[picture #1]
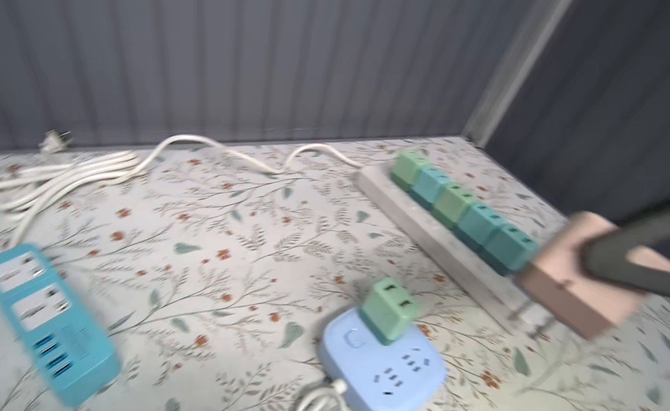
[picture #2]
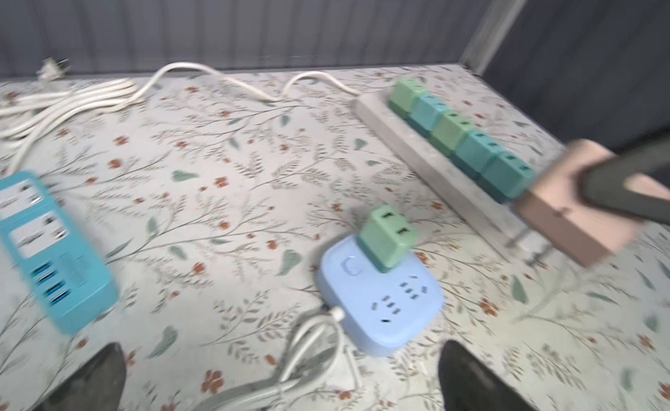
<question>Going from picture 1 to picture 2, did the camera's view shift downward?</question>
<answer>Yes.</answer>
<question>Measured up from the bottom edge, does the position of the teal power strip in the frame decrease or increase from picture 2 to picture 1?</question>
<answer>Decrease.</answer>
